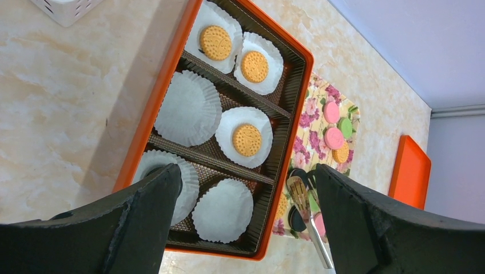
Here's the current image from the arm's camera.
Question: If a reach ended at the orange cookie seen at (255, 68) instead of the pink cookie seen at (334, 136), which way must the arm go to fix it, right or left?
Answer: right

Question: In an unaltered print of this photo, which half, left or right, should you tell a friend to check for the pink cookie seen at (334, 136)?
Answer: right

